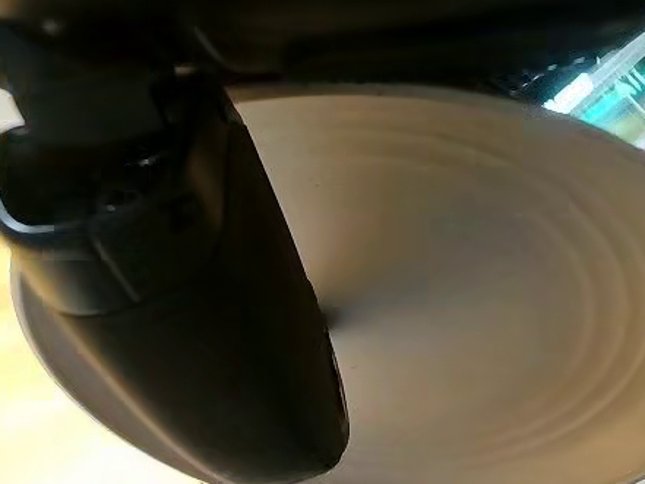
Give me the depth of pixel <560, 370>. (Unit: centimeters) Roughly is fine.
14 centimeters
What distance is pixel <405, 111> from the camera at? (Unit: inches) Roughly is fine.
4 inches
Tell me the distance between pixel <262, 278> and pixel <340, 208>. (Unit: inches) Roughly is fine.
2 inches
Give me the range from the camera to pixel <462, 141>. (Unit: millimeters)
92 millimeters
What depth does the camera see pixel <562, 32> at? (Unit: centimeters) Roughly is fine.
6 centimeters
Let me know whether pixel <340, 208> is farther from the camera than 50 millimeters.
yes
